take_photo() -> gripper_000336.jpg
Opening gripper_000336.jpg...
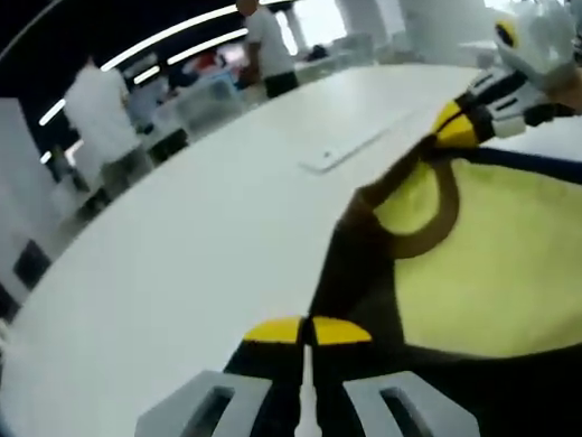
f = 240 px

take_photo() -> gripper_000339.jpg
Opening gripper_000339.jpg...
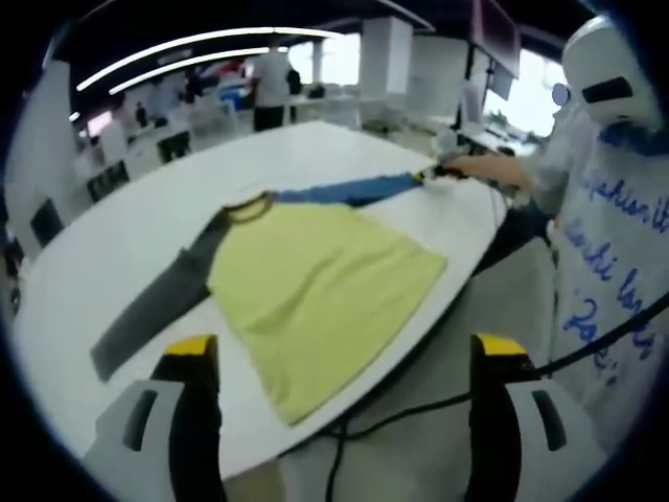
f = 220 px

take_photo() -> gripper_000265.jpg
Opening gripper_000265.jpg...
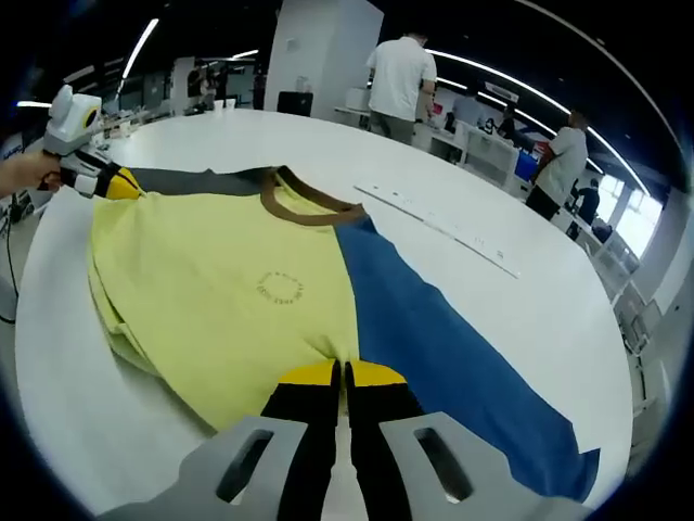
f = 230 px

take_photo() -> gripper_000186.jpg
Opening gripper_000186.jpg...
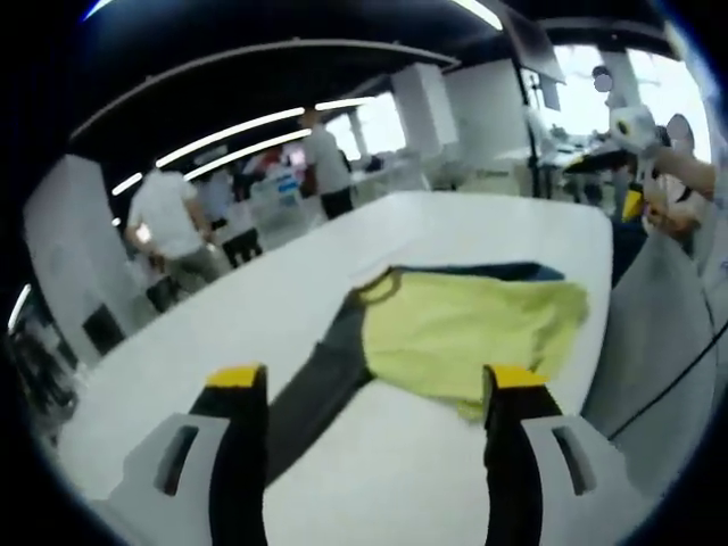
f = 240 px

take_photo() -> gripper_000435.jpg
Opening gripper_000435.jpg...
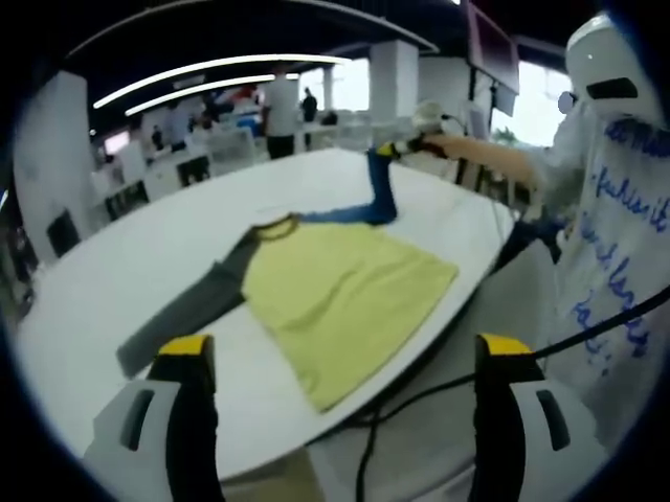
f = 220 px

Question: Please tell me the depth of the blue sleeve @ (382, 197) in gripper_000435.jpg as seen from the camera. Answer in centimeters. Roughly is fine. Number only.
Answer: 58

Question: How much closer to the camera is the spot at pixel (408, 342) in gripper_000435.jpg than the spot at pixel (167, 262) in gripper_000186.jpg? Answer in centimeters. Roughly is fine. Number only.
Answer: 104

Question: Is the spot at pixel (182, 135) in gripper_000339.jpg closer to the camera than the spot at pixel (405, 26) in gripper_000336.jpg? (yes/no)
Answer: yes

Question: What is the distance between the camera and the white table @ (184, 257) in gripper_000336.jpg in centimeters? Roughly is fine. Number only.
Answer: 24

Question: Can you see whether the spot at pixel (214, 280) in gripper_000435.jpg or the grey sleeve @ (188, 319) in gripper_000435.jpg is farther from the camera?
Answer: spot at pixel (214, 280) in gripper_000435.jpg

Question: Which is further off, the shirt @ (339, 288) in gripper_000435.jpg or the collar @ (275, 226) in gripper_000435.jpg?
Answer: collar

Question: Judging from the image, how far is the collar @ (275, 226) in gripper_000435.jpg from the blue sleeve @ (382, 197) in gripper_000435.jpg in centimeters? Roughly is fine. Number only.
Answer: 29

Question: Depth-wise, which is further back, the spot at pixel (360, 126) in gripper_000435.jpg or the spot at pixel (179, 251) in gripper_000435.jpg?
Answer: spot at pixel (360, 126) in gripper_000435.jpg

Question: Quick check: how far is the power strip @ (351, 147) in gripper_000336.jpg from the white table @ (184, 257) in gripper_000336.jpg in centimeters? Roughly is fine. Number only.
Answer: 24

